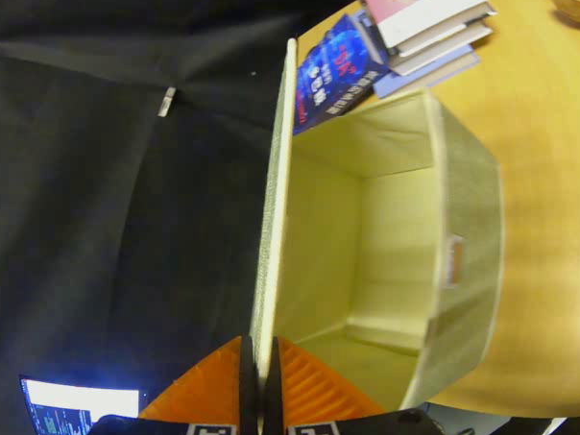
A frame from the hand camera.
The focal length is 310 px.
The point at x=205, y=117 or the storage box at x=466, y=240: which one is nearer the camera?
The storage box at x=466, y=240.

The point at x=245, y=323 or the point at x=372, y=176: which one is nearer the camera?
The point at x=372, y=176.

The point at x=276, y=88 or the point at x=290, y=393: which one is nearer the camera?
The point at x=290, y=393.

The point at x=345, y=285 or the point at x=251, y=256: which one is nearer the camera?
The point at x=345, y=285.

